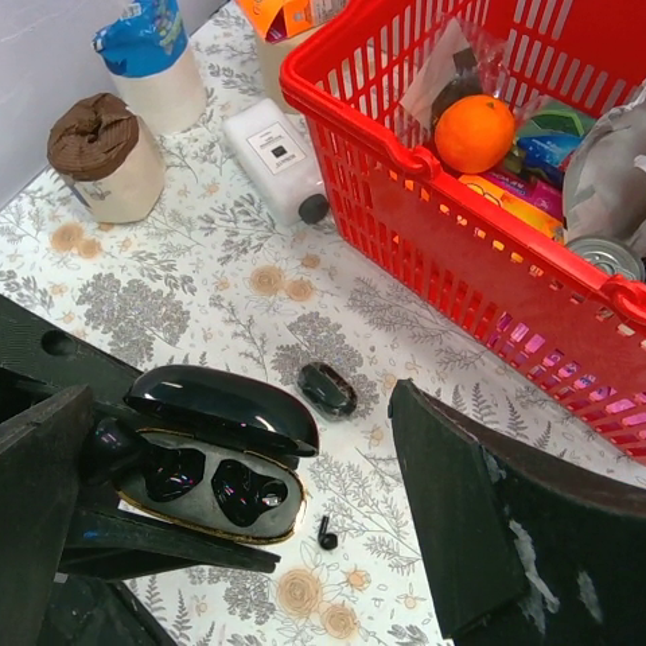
- I'm about to grab the glossy black earbud located at 248,494. How wide is it?
- Approximately 1.7 centimeters.
- How long is the lid located at 233,411 at its longest point?
- It's 5.0 centimeters long.
